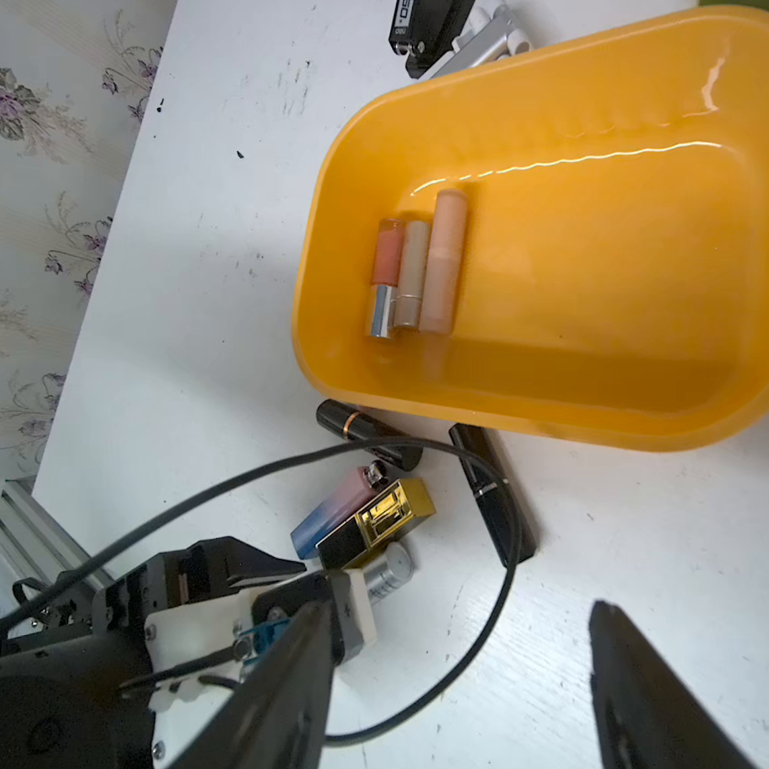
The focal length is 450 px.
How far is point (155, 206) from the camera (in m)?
0.498
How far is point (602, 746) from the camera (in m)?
0.088
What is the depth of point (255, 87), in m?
0.441
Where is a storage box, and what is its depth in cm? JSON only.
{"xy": [640, 287], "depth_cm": 23.2}
